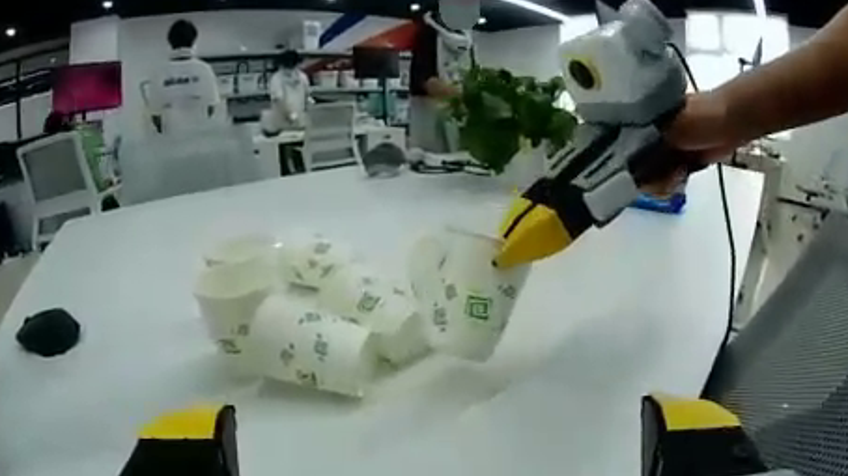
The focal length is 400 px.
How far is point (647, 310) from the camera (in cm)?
38.5
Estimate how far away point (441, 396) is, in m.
0.279
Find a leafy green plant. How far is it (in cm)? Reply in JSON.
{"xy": [505, 109], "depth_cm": 82.8}
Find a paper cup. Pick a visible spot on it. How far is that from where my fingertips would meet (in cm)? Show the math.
Where the fingertips would meet: at (429, 371), depth ~ 12.4 cm
Paper cup: at (355, 292), depth ~ 31.9 cm
Forward = object depth - fingertip depth = 31.9 - 12.4 = 19.5 cm
Right of the fingertips ~ -6.5 cm
Down from the fingertips ~ 0.9 cm
Distance = sqrt(forward**2 + right**2 + down**2) = sqrt(19.5**2 + (-6.5)**2 + 0.9**2) = 20.6 cm
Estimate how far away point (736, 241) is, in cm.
57.3
